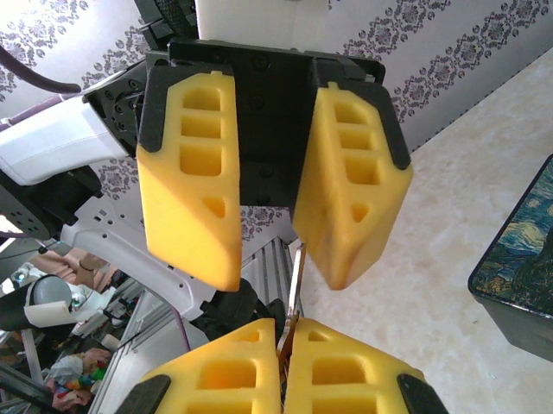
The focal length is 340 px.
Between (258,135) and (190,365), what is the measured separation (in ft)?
0.32

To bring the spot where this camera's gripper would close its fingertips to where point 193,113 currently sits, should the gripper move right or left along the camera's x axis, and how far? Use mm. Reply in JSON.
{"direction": "left", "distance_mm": 24}

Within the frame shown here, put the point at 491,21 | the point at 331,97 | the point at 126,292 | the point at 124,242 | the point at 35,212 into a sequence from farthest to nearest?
the point at 126,292 → the point at 491,21 → the point at 124,242 → the point at 35,212 → the point at 331,97

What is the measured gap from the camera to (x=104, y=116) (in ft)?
0.82

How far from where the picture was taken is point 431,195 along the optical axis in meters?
0.54

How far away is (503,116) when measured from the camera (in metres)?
0.56

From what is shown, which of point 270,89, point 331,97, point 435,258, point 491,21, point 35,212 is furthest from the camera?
point 491,21

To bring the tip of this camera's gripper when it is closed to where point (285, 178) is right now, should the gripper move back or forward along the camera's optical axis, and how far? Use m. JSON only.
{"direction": "forward", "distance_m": 0.061}

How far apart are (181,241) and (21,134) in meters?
0.31

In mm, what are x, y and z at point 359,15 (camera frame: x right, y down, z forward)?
(154, -361, 624)

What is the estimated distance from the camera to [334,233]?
0.09 metres

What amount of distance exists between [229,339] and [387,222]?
0.167ft

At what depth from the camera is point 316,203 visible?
10.8cm

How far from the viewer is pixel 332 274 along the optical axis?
0.289ft

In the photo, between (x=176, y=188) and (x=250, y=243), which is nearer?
(x=176, y=188)

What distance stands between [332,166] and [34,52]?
718mm

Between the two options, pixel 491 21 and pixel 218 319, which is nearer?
pixel 218 319

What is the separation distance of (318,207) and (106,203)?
15.01 inches

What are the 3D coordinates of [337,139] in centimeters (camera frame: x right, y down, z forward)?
(1.8, -2.1, 10.0)

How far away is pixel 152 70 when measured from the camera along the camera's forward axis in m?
0.10

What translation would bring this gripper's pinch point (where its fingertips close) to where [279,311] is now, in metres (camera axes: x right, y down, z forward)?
(0.004, 0.133, 0.472)

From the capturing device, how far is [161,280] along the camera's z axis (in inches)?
16.66

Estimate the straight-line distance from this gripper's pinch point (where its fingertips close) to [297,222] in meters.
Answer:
0.06

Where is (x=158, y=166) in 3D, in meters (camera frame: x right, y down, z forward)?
(-0.029, -0.011, 0.083)

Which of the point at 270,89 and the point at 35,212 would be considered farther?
the point at 35,212

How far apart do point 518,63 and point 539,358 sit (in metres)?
0.63

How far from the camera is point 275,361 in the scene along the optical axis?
6.9 centimetres
